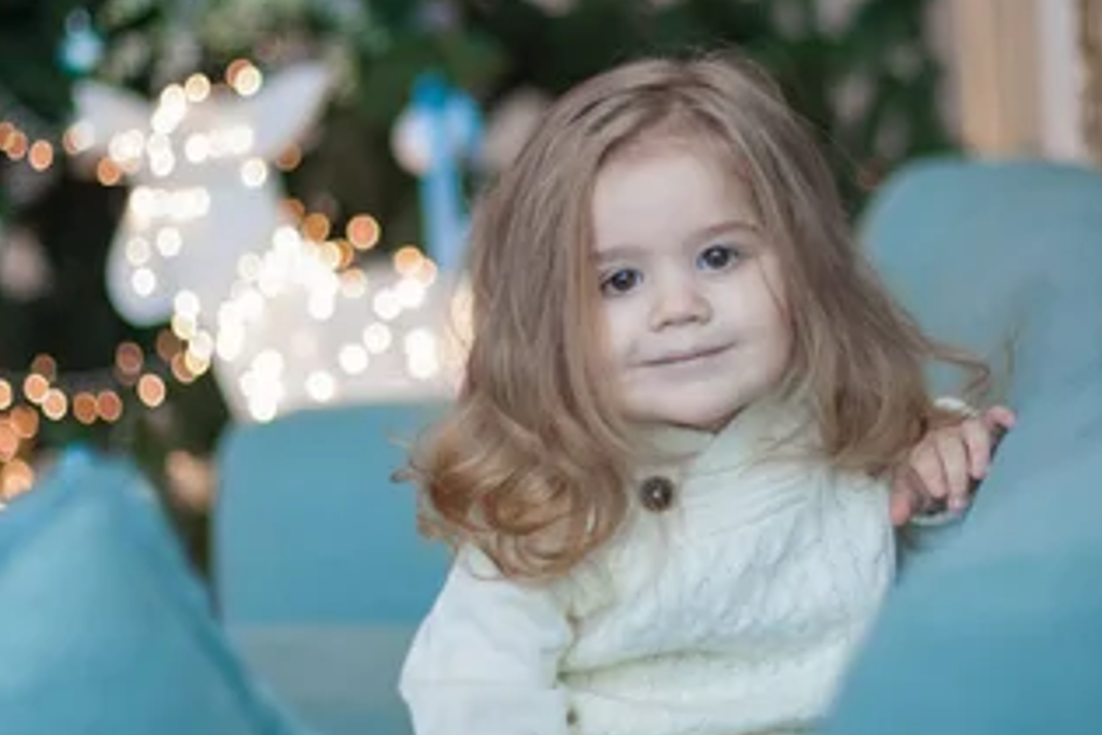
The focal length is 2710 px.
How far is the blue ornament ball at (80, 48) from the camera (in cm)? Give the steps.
Opposite edges: (89, 13), (71, 78)
Actual size: about 9.2 cm
Size in pixels = sqrt((89 - 71)^2 + (78 - 13)^2) = 67 px
Depth = focal length * actual size / size in pixels = 2710 * 9.2 / 67 = 372.1 cm
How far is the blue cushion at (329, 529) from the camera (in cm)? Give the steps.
Opposite edges: (211, 551), (443, 551)
Actual size: about 24.4 cm
Size in pixels = 443 - 211 = 232 px
Depth = focal length * actual size / size in pixels = 2710 * 24.4 / 232 = 285.0 cm
